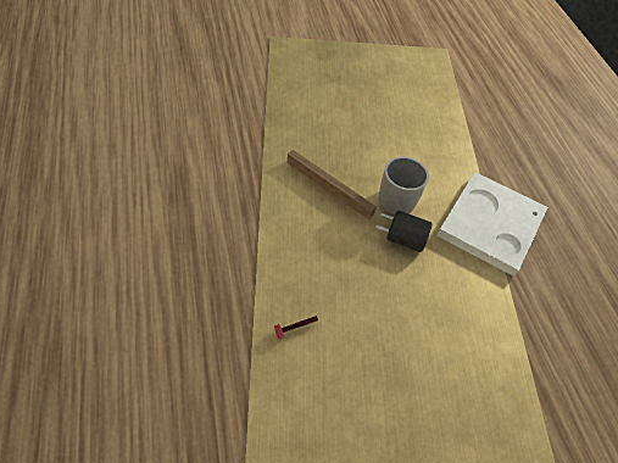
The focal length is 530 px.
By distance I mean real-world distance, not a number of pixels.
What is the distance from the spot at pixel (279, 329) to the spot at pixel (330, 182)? 20.2 centimetres
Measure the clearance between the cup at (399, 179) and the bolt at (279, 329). 16.9 centimetres
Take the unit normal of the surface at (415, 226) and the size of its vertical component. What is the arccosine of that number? 1°
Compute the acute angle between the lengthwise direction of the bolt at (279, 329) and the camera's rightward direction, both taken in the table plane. 23°
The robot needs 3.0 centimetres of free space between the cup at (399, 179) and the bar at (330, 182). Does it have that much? no
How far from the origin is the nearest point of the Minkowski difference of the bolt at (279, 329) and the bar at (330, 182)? 14.8 centimetres
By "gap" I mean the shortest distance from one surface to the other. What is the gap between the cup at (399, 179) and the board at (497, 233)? 3.8 centimetres
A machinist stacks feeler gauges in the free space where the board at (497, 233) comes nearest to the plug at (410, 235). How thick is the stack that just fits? 1.0 centimetres
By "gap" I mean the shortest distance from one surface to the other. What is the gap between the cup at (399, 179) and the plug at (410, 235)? 0.6 centimetres
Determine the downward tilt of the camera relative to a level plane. 54°
